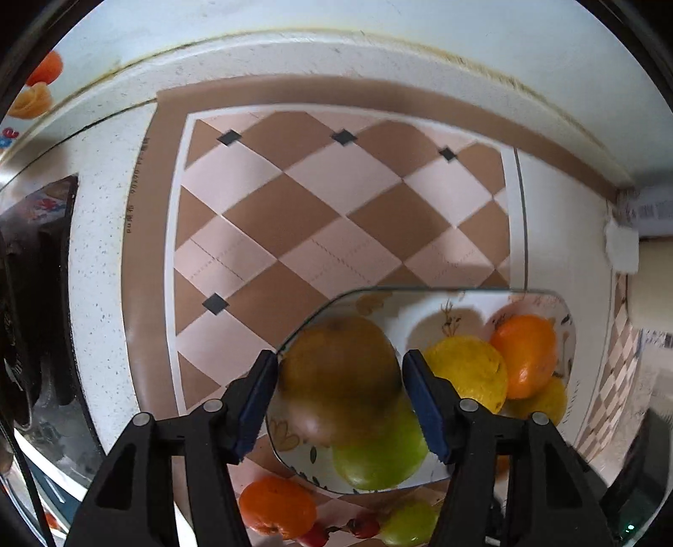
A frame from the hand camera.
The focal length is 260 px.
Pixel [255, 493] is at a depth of 133 mm.
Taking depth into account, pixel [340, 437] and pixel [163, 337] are 143 mm apart.
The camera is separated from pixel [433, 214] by 175 mm.
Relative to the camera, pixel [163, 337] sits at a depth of 154 mm.
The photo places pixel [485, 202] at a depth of 180 mm.
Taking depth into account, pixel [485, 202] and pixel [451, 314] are 98 mm apart.
